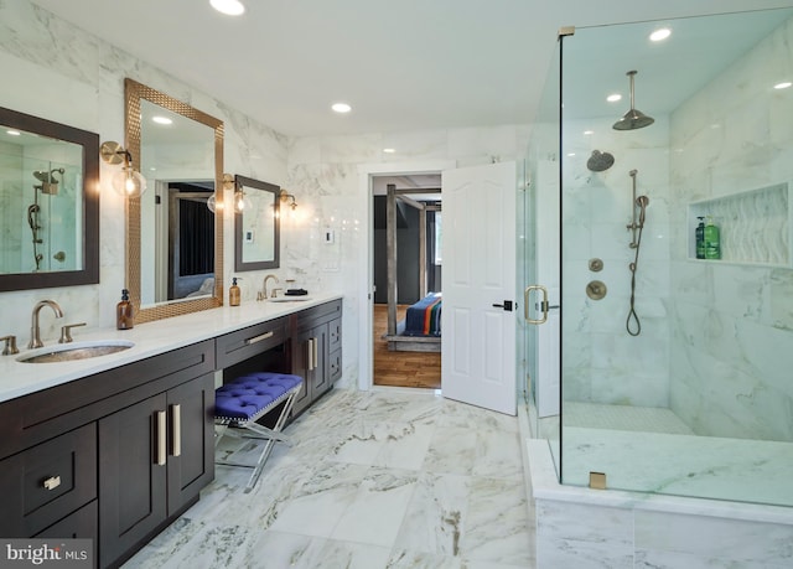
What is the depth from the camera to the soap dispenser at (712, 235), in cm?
228.9
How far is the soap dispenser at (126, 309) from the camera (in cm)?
225.0
